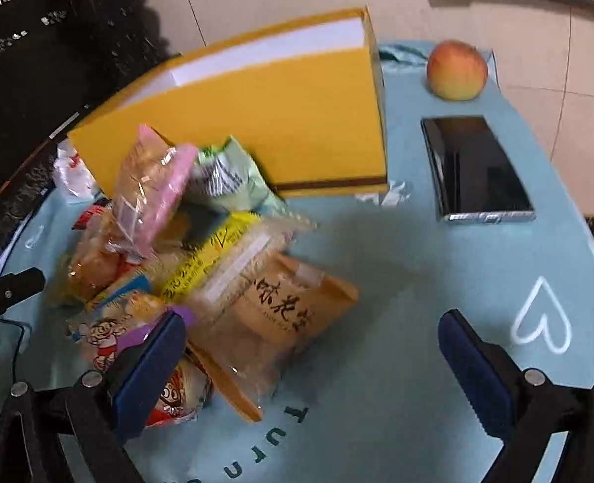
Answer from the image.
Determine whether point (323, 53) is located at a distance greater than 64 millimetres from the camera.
yes

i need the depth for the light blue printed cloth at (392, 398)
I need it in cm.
13.4 centimetres or so.

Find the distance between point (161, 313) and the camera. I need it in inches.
Approximately 6.4 inches.

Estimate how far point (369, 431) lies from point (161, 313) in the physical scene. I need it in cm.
~13.0 centimetres

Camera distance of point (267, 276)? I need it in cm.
About 16.8 centimetres.

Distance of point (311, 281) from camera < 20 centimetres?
yes

